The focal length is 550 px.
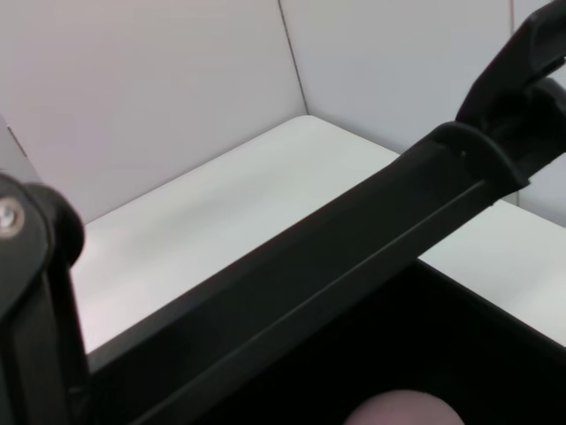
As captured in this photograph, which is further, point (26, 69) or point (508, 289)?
point (26, 69)

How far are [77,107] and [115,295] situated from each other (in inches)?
10.54

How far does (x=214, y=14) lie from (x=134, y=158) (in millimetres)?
238

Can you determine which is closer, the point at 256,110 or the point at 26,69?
the point at 26,69

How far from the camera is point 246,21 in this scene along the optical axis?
2.642 ft

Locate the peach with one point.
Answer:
(402, 409)

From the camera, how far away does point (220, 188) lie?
2.553ft

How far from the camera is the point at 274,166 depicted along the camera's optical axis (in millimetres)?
780

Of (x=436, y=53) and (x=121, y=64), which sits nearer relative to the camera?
(x=436, y=53)

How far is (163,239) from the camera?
0.715m

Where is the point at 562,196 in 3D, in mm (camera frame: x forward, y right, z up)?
(497, 263, 10)

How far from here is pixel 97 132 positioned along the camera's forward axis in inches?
30.47

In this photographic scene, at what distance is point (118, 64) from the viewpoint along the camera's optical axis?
2.439 ft

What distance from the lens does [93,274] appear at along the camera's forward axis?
27.44 inches

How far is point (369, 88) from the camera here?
2.381 feet

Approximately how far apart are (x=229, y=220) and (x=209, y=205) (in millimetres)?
58

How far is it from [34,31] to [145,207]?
270mm

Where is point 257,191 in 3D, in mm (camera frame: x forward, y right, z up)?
(738, -15, 21)
